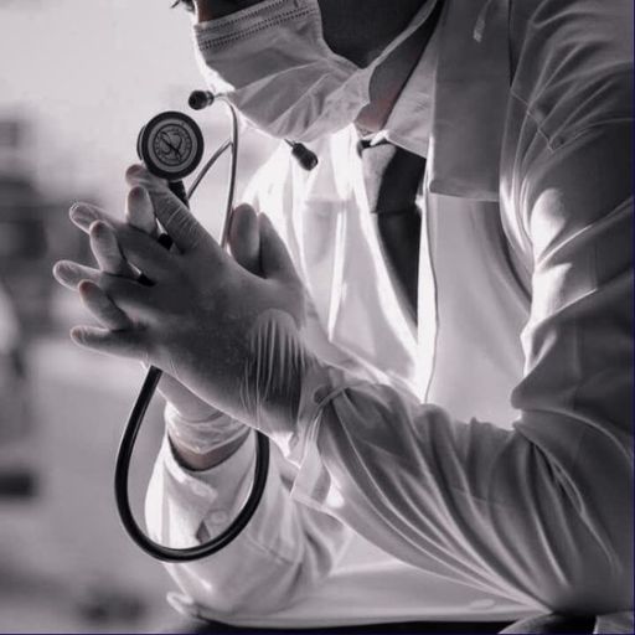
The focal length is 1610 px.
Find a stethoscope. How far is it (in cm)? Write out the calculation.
Position in the image: (174, 165)
Edge pixels: (177, 559), (196, 91)
Apparent size = √((196 - 177)² + (559 - 91)²) = 468 px
Physical size ≈ 30.3 cm
Distance = focal length · physical size / apparent size = 1610 · 30.3 / 468 = 104.2 cm
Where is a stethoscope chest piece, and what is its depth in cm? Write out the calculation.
Position in the image: (171, 145)
Edge pixels: (169, 111), (174, 180)
Apparent size = √((174 - 169)² + (180 - 111)²) = 69 px
Physical size ≈ 4.5 cm
Distance = focal length · physical size / apparent size = 1610 · 4.5 / 69 = 105.0 cm
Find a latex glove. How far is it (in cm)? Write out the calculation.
Position in the image: (208, 313)
Edge pixels: (117, 226), (298, 399)
Apparent size = √((298 - 117)² + (399 - 226)²) = 250 px
Physical size ≈ 15.6 cm
Distance = focal length · physical size / apparent size = 1610 · 15.6 / 250 = 100.5 cm
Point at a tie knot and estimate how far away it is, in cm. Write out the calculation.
Position in the image: (391, 177)
Edge pixels: (381, 143), (401, 211)
Apparent size = √((401 - 381)² + (211 - 143)²) = 71 px
Physical size ≈ 5.4 cm
Distance = focal length · physical size / apparent size = 1610 · 5.4 / 71 = 122.5 cm
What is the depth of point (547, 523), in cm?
91.7
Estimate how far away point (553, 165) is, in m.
0.971
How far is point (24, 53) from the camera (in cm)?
120.6
